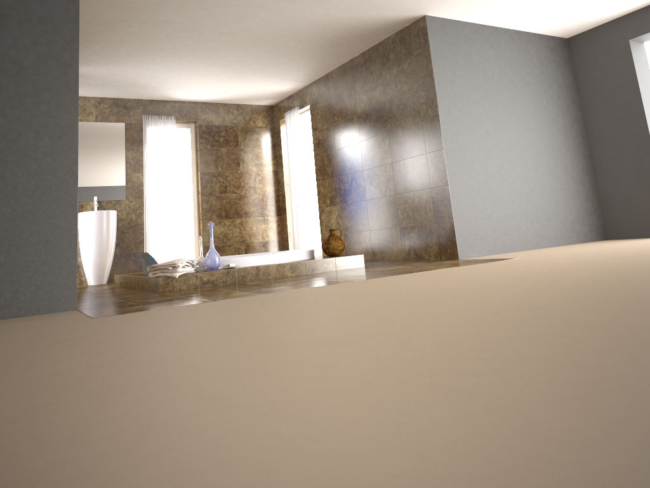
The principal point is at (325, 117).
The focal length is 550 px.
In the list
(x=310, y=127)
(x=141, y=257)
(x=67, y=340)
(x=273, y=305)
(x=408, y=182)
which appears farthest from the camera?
(x=310, y=127)

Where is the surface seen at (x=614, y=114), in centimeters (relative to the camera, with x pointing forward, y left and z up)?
(637, -336, 4)

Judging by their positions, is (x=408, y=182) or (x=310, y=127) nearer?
(x=408, y=182)

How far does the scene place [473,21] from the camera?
20.0 ft

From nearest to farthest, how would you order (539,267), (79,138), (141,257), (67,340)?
(67,340) < (539,267) < (141,257) < (79,138)

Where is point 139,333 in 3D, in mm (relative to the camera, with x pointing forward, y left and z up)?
(2223, 752, -873)

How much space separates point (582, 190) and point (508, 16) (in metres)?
2.22

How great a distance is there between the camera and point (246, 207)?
833 centimetres

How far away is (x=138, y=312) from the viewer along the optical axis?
9.91 ft

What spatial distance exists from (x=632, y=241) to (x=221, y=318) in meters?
4.91

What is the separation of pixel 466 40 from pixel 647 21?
204cm

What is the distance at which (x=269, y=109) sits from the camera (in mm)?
8914

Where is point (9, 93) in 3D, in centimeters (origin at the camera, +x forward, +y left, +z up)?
(364, 210, 16)

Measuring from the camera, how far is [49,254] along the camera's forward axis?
3540 mm

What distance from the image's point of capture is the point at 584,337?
55.2 inches

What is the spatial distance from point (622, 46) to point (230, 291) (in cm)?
519

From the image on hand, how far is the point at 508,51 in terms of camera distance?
631 cm

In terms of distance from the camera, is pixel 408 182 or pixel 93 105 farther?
pixel 93 105

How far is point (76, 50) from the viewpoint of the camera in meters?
3.92

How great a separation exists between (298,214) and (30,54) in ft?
16.0

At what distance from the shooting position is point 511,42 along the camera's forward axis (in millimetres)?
6368

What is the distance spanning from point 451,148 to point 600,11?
242 centimetres

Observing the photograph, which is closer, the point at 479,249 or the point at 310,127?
the point at 479,249
